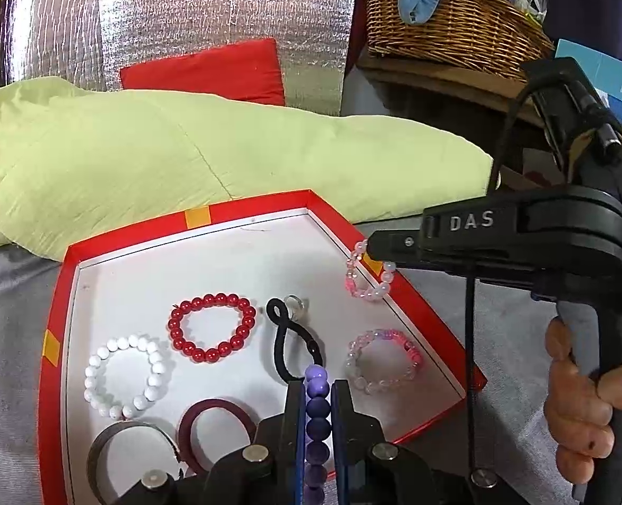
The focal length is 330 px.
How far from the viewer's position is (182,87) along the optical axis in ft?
2.246

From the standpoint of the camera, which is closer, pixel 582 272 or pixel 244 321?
pixel 582 272

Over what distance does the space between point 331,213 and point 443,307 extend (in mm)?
140

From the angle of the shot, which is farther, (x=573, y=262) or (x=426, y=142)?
(x=426, y=142)

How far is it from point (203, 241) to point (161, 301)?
85mm

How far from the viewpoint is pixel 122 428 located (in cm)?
14.9

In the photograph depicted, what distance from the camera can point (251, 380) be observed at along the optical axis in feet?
0.613

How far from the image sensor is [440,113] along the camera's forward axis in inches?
37.67

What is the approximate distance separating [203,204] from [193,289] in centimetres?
10.4

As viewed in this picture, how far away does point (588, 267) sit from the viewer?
0.245 ft

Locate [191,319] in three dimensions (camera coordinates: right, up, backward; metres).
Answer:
(-0.089, -0.047, -0.224)

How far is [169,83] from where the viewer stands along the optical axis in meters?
0.674

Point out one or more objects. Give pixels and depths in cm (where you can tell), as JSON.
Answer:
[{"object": "pale pink bead bracelet", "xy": [368, 277]}, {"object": "wicker basket", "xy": [449, 24]}, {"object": "black cord", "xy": [291, 345]}, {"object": "purple bead bracelet", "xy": [317, 435]}, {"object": "white bead bracelet", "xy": [126, 377]}, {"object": "green duvet", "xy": [207, 155], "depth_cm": 31.0}]

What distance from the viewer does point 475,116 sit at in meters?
0.850

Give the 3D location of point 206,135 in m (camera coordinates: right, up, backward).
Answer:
(-0.105, 0.123, -0.308)

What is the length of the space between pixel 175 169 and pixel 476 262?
0.280 meters

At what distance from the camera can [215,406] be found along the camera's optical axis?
0.167 meters

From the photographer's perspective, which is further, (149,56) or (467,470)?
(149,56)
